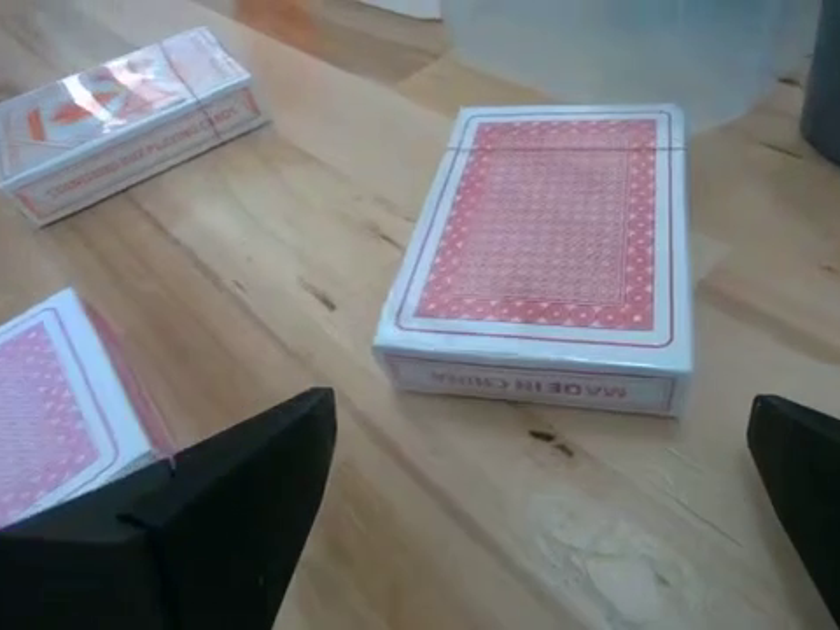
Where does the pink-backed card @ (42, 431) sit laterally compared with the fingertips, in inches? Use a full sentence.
With respect to the gripper tips, the lateral displacement of the pink-backed card @ (42, 431) is 4.2 inches to the left.
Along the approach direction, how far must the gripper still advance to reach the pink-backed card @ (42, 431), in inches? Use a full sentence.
For the fingertips to be even with the pink-backed card @ (42, 431), the arm must advance 0.3 inches.
